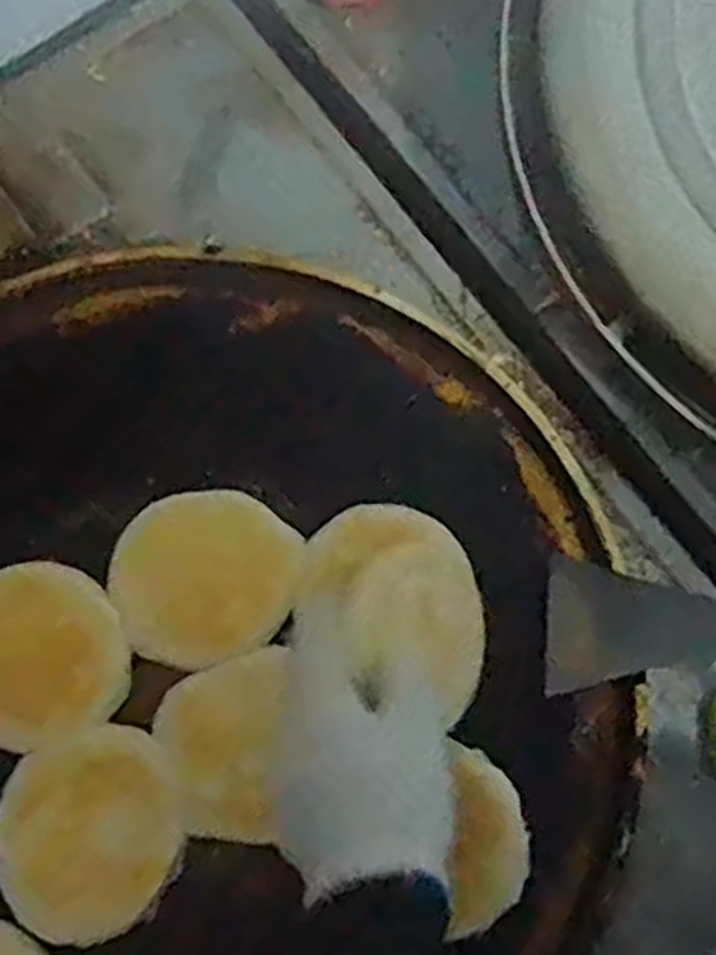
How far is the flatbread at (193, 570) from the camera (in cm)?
59.4
